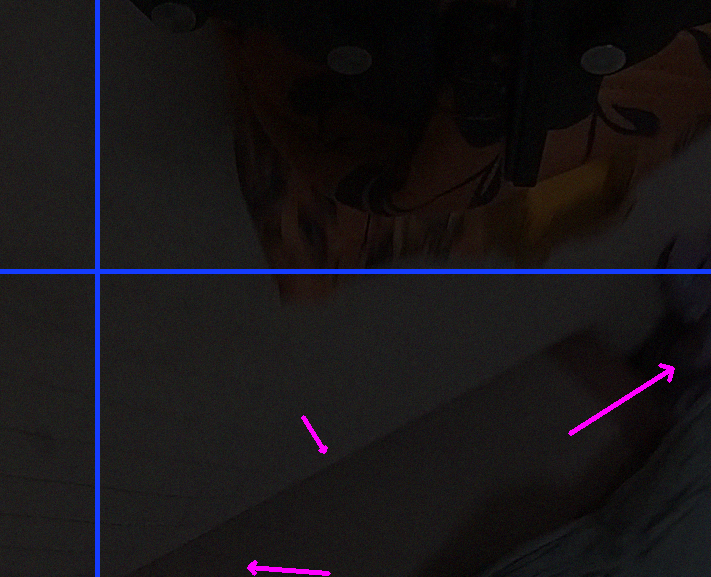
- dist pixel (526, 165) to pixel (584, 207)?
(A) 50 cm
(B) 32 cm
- (B) 32 cm
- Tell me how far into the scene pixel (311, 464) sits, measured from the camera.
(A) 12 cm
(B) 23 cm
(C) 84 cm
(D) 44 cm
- (D) 44 cm
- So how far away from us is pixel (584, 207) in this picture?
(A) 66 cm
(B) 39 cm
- (B) 39 cm
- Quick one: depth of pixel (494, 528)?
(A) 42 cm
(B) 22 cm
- (A) 42 cm
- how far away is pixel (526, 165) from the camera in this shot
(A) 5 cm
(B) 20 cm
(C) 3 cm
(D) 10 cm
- (D) 10 cm
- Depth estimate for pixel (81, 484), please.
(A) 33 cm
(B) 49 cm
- (A) 33 cm
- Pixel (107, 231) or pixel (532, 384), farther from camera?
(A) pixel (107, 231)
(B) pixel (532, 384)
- (B) pixel (532, 384)
